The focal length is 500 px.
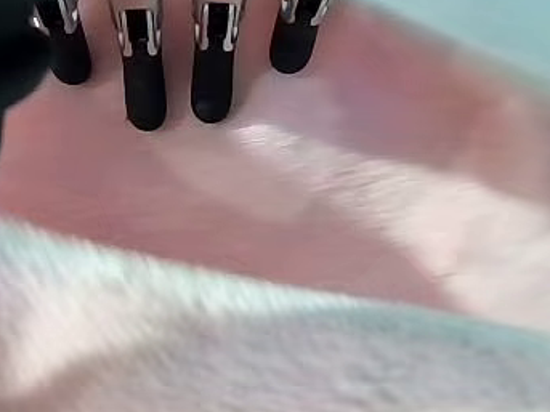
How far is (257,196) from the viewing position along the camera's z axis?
14.9 cm

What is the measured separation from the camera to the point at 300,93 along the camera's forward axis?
0.537 ft

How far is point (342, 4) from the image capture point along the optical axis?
0.17m

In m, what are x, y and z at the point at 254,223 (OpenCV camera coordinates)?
(-0.006, 0.005, 0.147)

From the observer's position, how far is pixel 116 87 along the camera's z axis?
15.0 cm

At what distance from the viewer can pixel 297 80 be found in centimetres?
16.1

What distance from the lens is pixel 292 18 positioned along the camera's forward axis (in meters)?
0.14

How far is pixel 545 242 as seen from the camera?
16.7 cm

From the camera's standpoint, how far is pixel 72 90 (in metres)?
0.15

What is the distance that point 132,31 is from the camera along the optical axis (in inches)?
4.74
